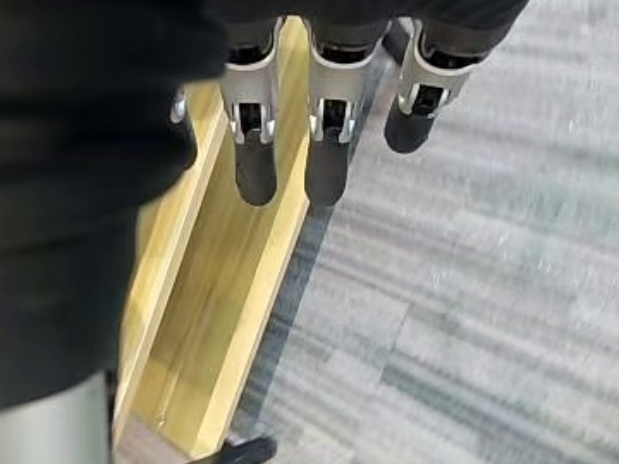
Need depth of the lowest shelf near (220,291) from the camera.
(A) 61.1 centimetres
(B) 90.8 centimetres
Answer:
(A) 61.1 centimetres
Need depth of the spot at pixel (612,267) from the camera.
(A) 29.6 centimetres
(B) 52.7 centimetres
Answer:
(B) 52.7 centimetres
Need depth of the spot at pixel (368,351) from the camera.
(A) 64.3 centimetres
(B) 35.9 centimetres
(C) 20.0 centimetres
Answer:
(A) 64.3 centimetres
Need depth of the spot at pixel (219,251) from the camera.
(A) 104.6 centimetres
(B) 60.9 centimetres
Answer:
(B) 60.9 centimetres
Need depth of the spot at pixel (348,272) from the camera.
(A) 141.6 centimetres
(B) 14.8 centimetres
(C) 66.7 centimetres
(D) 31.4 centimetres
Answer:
(C) 66.7 centimetres
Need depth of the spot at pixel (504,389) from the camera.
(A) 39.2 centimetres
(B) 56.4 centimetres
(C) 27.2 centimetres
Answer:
(B) 56.4 centimetres
